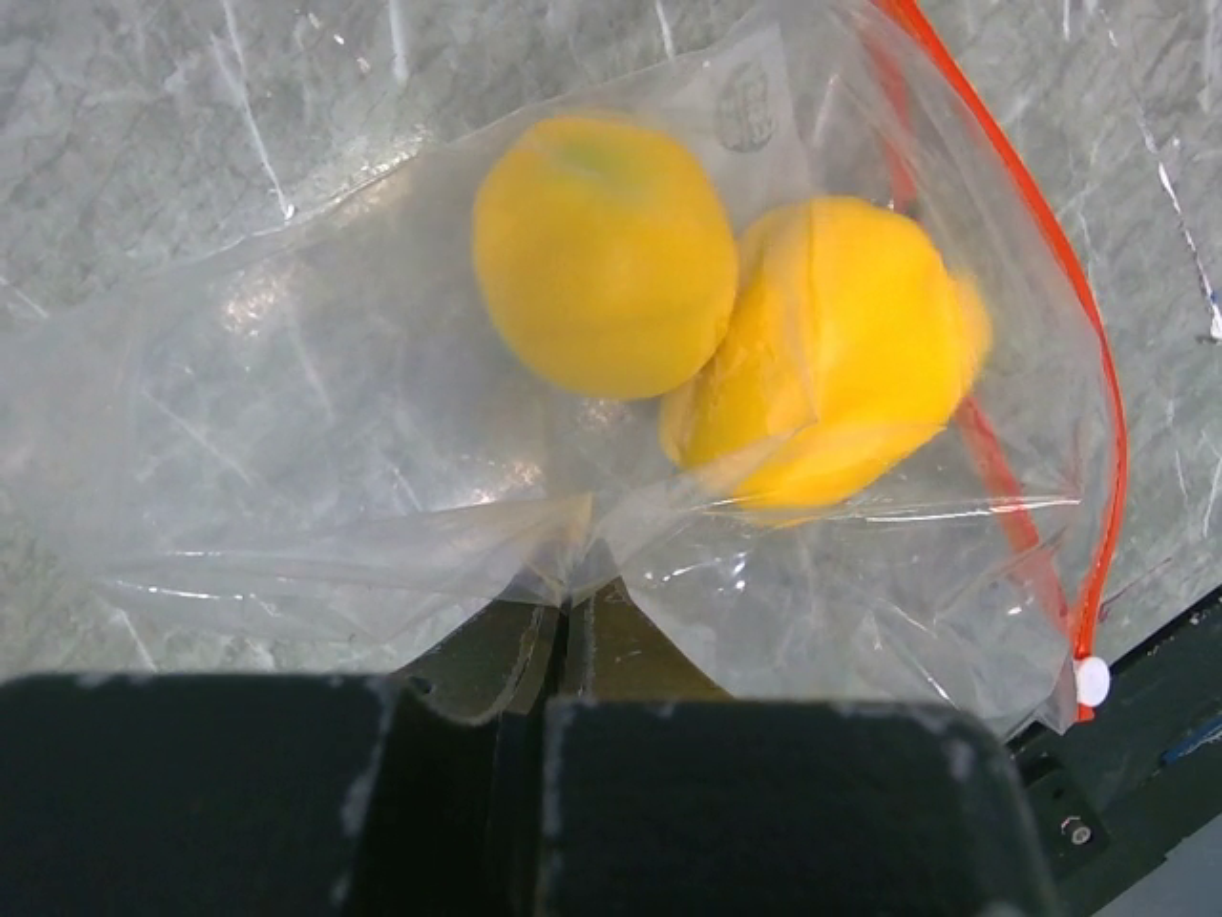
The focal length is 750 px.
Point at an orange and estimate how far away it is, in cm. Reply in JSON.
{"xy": [604, 239], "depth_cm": 17.8}
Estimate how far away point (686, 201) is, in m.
0.185
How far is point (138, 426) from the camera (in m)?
0.231
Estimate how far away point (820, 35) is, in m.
0.229
